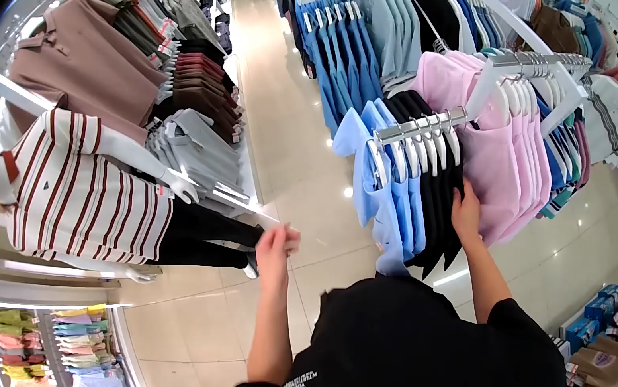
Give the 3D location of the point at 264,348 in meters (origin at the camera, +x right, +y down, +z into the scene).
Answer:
(-0.093, 0.302, 0.409)

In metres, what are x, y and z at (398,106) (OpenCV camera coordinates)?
(0.238, -0.239, 0.604)

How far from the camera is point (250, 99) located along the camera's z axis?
2203 mm

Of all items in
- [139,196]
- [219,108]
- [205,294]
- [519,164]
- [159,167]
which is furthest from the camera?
[205,294]

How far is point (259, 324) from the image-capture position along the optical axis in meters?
0.43

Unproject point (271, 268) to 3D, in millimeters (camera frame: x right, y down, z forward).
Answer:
(-75, 144, 459)

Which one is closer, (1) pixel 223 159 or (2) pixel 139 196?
(2) pixel 139 196

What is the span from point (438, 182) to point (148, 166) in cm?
92.0

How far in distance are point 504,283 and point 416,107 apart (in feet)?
1.58

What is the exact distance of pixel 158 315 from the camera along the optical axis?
1872 mm

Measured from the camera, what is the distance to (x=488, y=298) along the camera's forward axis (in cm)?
36.6

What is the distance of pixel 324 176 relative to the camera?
185.2 centimetres

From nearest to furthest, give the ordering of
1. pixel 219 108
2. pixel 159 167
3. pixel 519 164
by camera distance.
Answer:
1. pixel 519 164
2. pixel 159 167
3. pixel 219 108

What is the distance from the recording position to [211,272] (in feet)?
5.84

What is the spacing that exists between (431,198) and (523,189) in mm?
224

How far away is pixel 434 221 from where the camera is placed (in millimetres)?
521

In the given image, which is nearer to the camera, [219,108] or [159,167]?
[159,167]

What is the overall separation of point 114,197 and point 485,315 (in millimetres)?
1039

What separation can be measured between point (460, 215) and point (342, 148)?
1.656ft

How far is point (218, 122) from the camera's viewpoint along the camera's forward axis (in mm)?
1477

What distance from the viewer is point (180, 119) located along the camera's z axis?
115.2 cm

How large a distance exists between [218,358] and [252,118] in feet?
7.08
